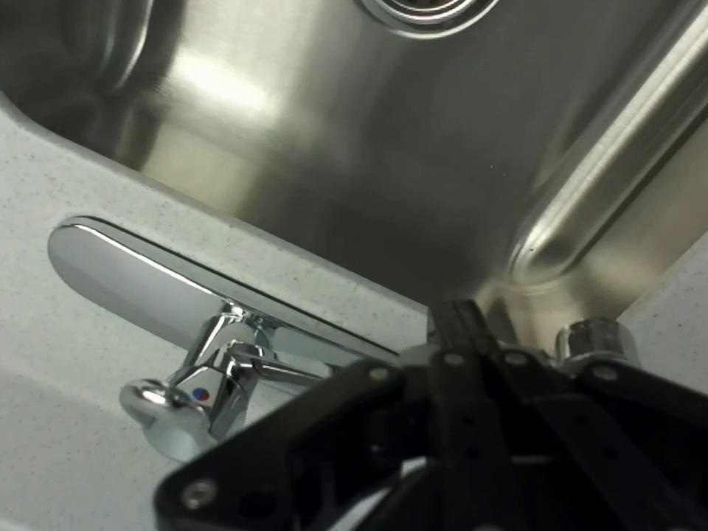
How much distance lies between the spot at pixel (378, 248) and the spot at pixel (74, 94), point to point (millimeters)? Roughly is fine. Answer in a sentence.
The distance of the spot at pixel (378, 248) from the spot at pixel (74, 94) is about 240 mm.

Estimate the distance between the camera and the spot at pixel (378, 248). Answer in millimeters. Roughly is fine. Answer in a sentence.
The spot at pixel (378, 248) lies at roughly 431 mm from the camera.

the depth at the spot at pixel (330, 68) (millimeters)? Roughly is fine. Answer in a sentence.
The spot at pixel (330, 68) lies at roughly 410 mm from the camera.

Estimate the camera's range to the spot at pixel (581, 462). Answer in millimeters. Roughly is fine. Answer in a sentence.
From the viewpoint of this photo, the spot at pixel (581, 462) is 87 mm away.

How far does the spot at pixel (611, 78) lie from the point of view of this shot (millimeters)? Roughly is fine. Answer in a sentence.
From where the picture was taken, the spot at pixel (611, 78) is about 377 mm away.

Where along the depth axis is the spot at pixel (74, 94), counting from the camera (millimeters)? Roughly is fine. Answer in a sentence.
The distance from the camera to the spot at pixel (74, 94) is 359 mm.

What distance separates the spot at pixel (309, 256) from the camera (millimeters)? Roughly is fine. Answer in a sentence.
The spot at pixel (309, 256) appears at a camera distance of 319 mm.

